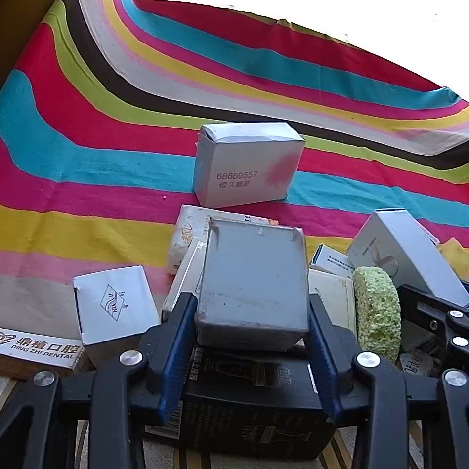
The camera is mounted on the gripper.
Question: Suppose two grippers wait at opposite side edges of the image. Which one, right or left, has the shorter reach to the green round sponge located at (377, 306)?
Answer: Right

Question: Compared with panning right, does panning the camera left carry less or more chance of the green round sponge located at (377, 306) blocking the middle of the view?
Answer: Less

